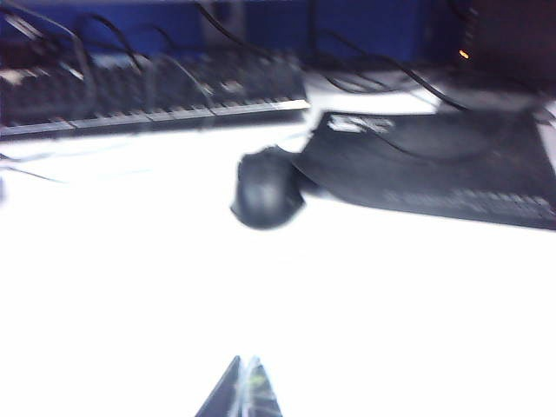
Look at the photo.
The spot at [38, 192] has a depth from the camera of 0.390 m.
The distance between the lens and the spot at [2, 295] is 0.283 m.
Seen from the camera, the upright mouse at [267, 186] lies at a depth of 0.336 m.
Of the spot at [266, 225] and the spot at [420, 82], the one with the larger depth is the spot at [420, 82].
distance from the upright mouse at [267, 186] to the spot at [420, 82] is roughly 0.366 m
